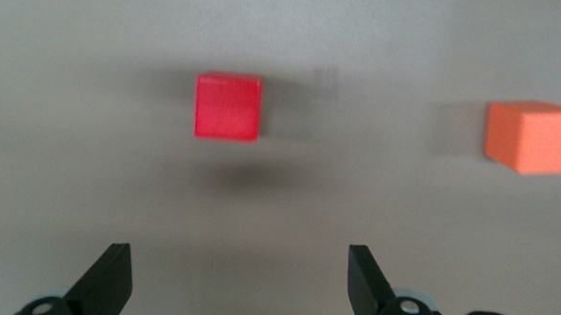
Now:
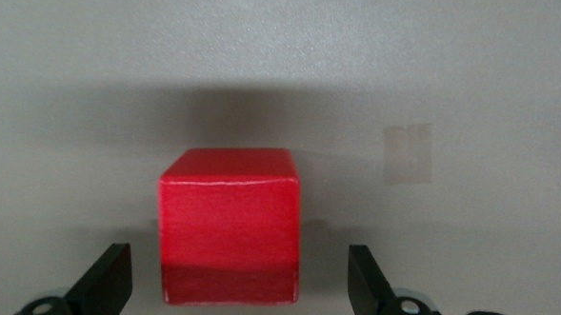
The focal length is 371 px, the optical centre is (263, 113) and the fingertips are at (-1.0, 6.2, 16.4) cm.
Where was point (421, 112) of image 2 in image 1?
[334, 61]
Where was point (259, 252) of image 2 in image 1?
[240, 114]
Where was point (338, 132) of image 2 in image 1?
[288, 69]
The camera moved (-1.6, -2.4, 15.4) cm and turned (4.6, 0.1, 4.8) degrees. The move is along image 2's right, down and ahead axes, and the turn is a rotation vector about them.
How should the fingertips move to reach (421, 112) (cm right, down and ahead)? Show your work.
In image 1: (334, 61)
Lens distortion: small
With the camera's turn undone = (334, 61) rotated by (-4.6, -0.1, -4.8) degrees = (329, 85)
Disparity in x = 329 − 421 = -92 px
Pixels from centre = 329 − 263 = 66 px
Depth = (focal length × move right − pixels from centre × move ahead) / disparity = (371 × (-1.6) − 66 × 15.4) / (-92) = (-593.6 − 1016.4) / (-92) = -1610 / (-92) = 17.5 cm
Right of the camera = (x − centre x) × depth / focal length = (421 − 263) × 17.5 / 371 = 7.5 cm
Down from the camera = (y − centre y) × depth / focal length = (112 − 113) × 17.5 / 371 = 0.0 cm
From the fingertips = (right, down, depth) − fingertips = (7.5, 0.0, 17.5) − (-1.0, 6.2, 16.4) = (8.5, -6.2, 1.1) cm
Between the fingers? no
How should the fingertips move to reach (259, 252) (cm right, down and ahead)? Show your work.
In image 1: (240, 114)
Lens distortion: small
With the camera's turn undone = (240, 114) rotated by (-4.6, -0.1, -4.8) degrees = (241, 146)
Disparity in y = 146 − 252 = -106 px
Pixels from centre = 146 − 113 = 33 px
Depth = (focal length × move down − pixels from centre × move ahead) / disparity = (371 × (-2.4) − 33 × 15.4) / (-106) = (-890.4 − 508.2) / (-106) = -1398.6 / (-106) = 13.2 cm
Right of the camera = (x − centre x) × depth / focal length = (259 − 263) × 13.2 / 371 = -0.1 cm
Down from the camera = (y − centre y) × depth / focal length = (252 − 113) × 13.2 / 371 = 4.9 cm
From the fingertips = (right, down, depth) − fingertips = (-0.1, 4.9, 13.2) − (-1.0, 6.2, 16.4) = (0.9, -1.3, -3.2) cm
Between the fingers? maybe
